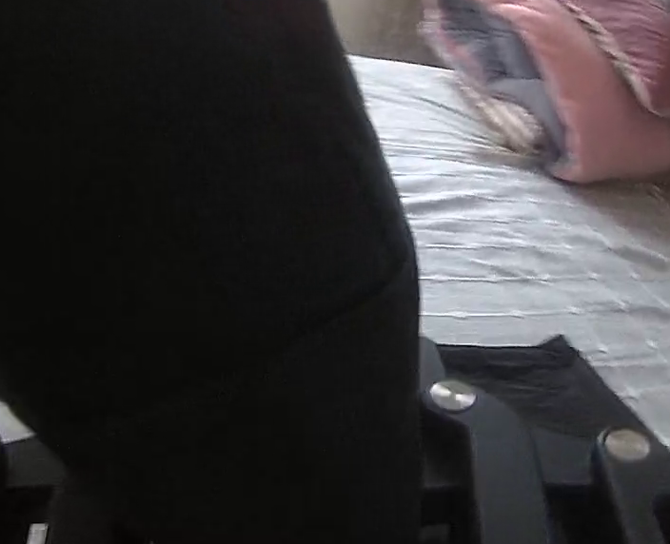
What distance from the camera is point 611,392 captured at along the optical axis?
0.563 metres

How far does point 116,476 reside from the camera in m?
0.070

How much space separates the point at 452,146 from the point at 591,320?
522 mm

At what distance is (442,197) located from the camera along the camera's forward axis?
0.900m

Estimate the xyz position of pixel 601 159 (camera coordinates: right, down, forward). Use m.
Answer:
(0.434, -0.166, 0.877)

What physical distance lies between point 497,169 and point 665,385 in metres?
0.557

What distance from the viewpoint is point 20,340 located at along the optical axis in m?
0.061

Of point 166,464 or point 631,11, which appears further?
point 631,11

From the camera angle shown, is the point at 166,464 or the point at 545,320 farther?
the point at 545,320

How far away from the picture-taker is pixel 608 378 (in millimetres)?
585

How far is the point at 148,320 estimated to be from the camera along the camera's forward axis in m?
0.063

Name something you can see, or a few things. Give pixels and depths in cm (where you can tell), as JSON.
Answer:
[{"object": "grey quilted bedspread", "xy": [558, 264], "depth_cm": 77.9}, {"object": "black quilted garment", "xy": [148, 207]}]

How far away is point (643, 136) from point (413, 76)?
2.244 feet

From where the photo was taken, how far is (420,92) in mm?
1345

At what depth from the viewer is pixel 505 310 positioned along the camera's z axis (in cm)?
67.0

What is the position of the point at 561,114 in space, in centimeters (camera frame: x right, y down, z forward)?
(37.9, -24.6, 90.4)

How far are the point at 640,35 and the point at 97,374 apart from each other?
3.410 ft
